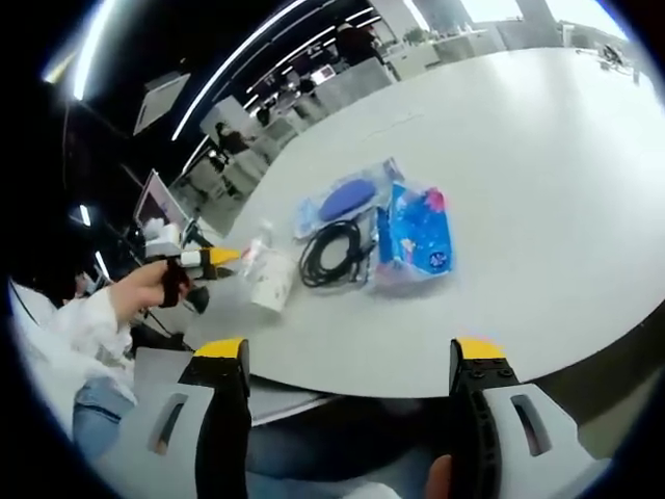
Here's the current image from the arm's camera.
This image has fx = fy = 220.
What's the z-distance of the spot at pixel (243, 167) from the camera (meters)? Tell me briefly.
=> Relative to the camera, the spot at pixel (243, 167) sits at a depth of 3.71 meters.
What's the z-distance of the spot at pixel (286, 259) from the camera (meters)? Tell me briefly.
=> Relative to the camera, the spot at pixel (286, 259) sits at a depth of 0.31 meters.
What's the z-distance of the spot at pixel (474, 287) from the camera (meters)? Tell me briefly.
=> Relative to the camera, the spot at pixel (474, 287) sits at a depth of 0.18 meters.
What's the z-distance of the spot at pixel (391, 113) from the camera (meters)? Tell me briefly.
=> Relative to the camera, the spot at pixel (391, 113) sits at a depth of 0.58 meters.
